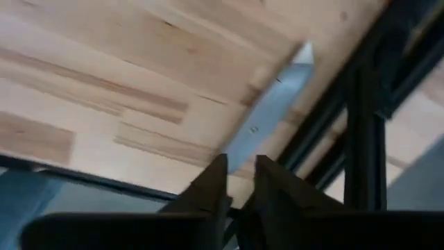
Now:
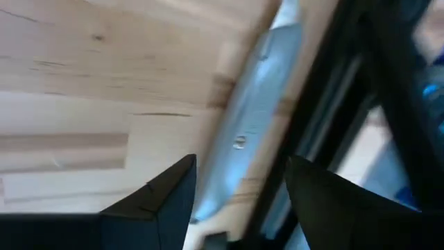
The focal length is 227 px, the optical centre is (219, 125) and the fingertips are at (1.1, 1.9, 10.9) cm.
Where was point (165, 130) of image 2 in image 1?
[210, 109]
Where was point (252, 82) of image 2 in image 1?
[269, 94]
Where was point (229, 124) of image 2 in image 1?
[249, 117]
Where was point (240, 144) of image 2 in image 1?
[253, 131]
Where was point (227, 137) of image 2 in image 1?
[246, 125]
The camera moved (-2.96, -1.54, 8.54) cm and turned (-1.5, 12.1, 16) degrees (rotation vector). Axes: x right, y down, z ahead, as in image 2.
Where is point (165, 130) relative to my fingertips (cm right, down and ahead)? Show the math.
Same point in image 1: (210, 109)
Lens distortion: small, but the shift is too small to rely on once the turn is undone
Depth ≈ 14.6 cm
Right of the camera = (x - centre x) · depth / focal length = (165 - 219) · 14.6 / 227 = -3.5 cm
Down from the camera = (y - centre y) · depth / focal length = (130 - 125) · 14.6 / 227 = 0.3 cm
From the fingertips = (right, down, depth) - fingertips = (-3.5, 0.3, 14.6) - (1.1, 1.9, 10.9) = (-4.6, -1.6, 3.7) cm
Would closing now pinch that exact spot? no
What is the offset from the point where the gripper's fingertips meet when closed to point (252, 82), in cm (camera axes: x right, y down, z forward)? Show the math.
Same point in image 1: (269, 94)
Lens distortion: small
With the camera's turn undone = (269, 94) rotated by (1.5, -12.1, -16) degrees = (210, 83)
Disparity in x = 210 - 252 = -42 px
Pixels from centre = 210 - 219 = -9 px
Depth = (focal length · move right - pixels from centre · move ahead) / disparity = (227 · (-2.96) - (-9) · 8.54) / (-42) = (-671.92 - (-76.86)) / (-42) = -595.06 / (-42) = 14.2 cm
Right of the camera = (x - centre x) · depth / focal length = (252 - 219) · 14.2 / 227 = 2.1 cm
Down from the camera = (y - centre y) · depth / focal length = (82 - 125) · 14.2 / 227 = -2.7 cm
From the fingertips = (right, down, depth) - fingertips = (2.1, -2.7, 14.2) - (1.1, 1.9, 10.9) = (1.0, -4.6, 3.3) cm
Would closing now pinch that exact spot? no
